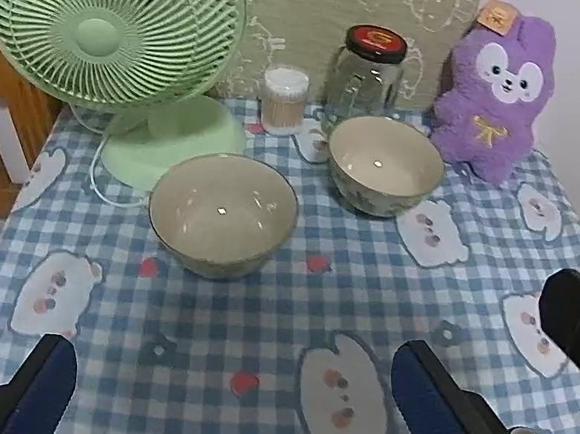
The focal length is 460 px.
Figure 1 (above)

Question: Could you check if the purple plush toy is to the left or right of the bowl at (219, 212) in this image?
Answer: right

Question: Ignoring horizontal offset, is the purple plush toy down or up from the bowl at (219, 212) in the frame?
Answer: up

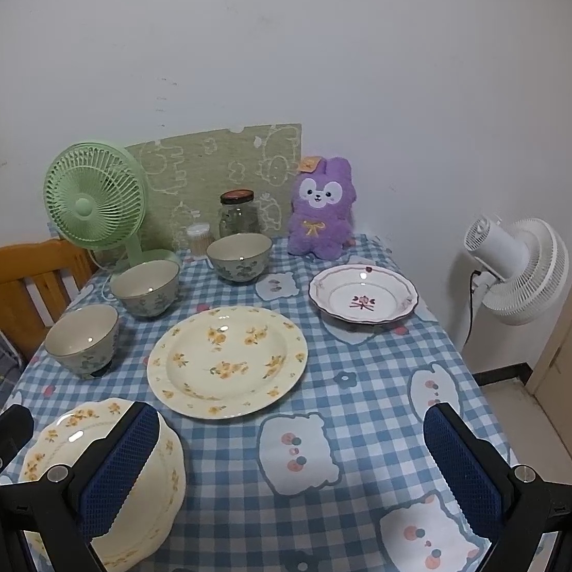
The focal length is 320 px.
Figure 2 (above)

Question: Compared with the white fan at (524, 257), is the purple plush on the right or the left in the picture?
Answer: left

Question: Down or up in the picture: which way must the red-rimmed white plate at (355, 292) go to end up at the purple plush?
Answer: up

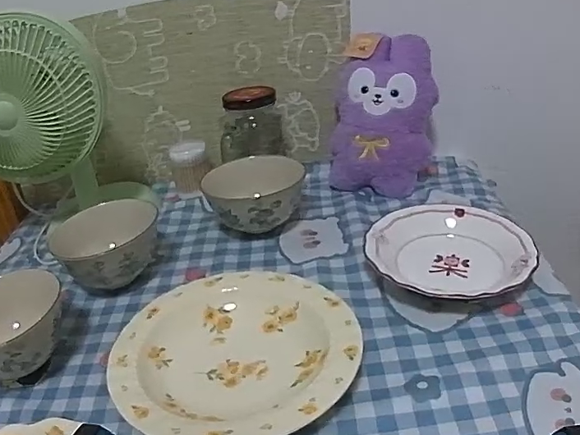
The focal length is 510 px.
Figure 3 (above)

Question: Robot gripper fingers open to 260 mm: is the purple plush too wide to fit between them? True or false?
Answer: false

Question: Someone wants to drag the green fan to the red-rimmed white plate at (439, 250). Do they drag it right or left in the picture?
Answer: right

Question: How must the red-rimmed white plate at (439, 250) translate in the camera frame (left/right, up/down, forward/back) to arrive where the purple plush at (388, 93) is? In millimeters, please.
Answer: 44 to the left; 207 up; 76 forward

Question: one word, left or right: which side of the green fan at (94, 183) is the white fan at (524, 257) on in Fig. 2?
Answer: right

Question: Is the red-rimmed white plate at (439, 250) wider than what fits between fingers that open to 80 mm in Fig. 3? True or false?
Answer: true

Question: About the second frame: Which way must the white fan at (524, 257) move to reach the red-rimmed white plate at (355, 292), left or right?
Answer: left

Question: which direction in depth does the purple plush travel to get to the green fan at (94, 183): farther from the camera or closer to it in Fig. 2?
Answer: closer

